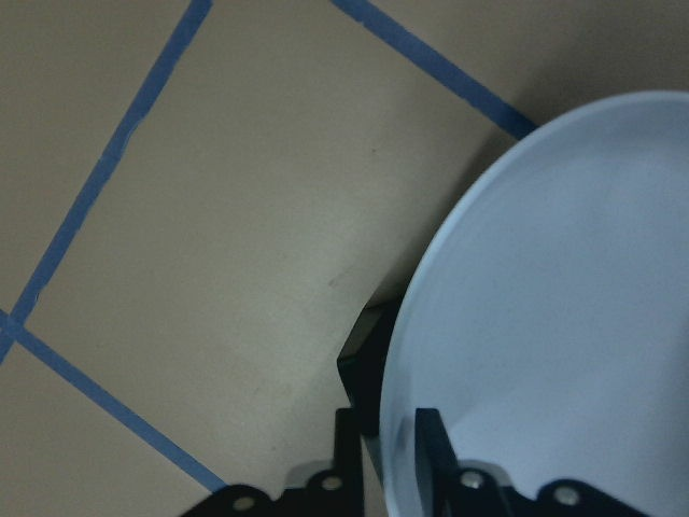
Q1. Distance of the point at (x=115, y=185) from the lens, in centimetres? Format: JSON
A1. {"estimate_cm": 26}

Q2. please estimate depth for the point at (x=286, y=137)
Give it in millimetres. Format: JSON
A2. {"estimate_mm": 240}

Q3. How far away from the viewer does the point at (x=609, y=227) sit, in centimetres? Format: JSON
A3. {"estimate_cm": 19}

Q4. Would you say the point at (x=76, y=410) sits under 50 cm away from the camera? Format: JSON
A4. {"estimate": true}

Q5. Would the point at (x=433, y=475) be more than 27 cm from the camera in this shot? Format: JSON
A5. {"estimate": false}

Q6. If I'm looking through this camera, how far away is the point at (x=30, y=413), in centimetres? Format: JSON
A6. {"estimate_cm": 29}

